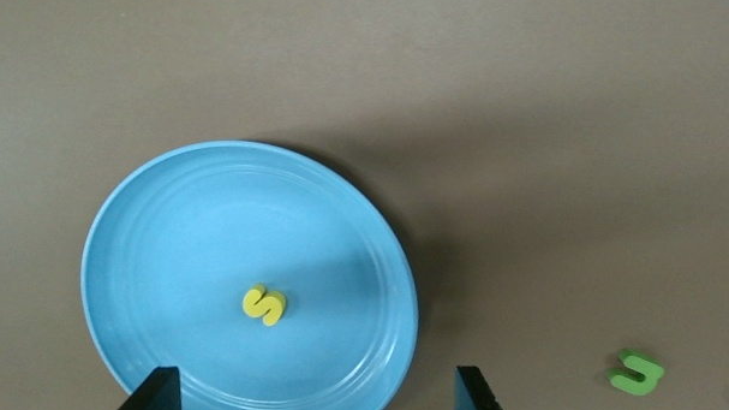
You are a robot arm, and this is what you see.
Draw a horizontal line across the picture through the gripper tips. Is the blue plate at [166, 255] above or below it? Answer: above
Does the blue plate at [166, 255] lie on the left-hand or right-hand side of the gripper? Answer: left
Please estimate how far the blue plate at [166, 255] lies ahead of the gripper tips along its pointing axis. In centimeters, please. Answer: 12.2
